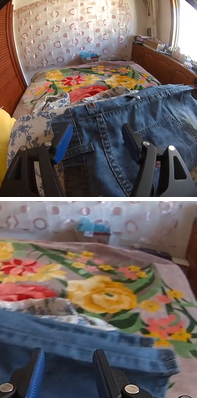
- Does the point at (x=125, y=265) lie beyond 500 mm of the camera?
= Yes
- Does the point at (x=162, y=249) lie beyond 3000 mm of the camera?
= No
- Does the point at (x=87, y=204) lie beyond 1000 mm of the camera?
= Yes
